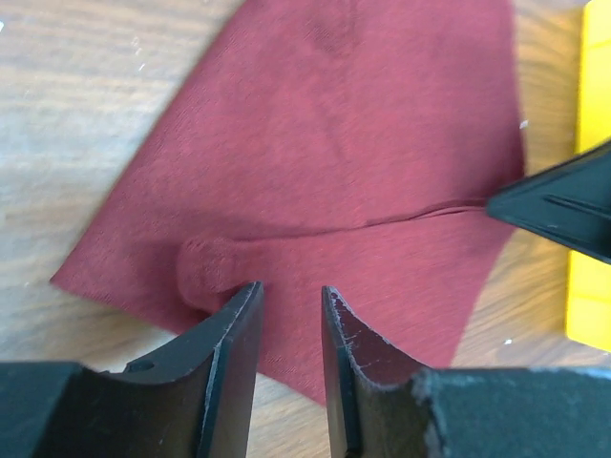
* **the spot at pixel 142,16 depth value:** 15.9 centimetres
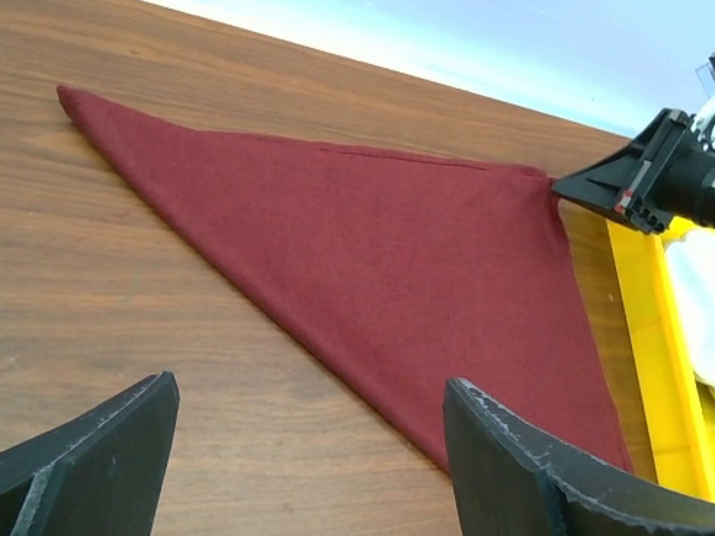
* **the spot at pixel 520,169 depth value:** 61.8 centimetres
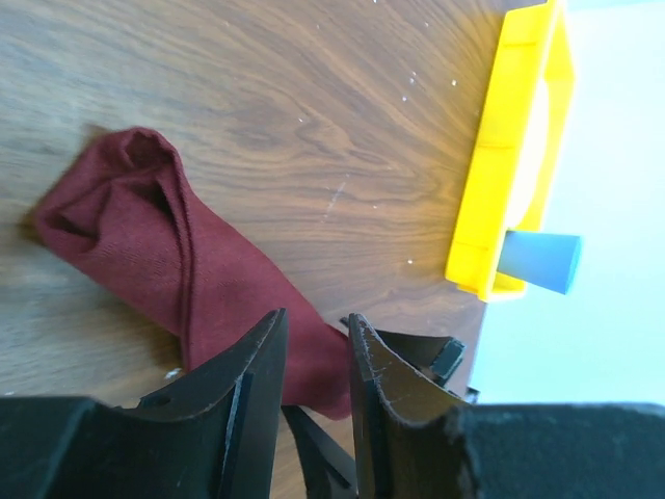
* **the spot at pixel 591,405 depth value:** 3.4 centimetres
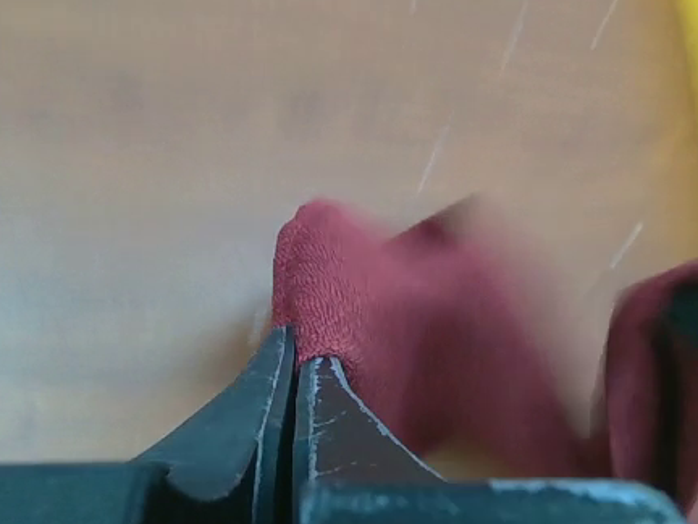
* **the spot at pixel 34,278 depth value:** 33.1 centimetres
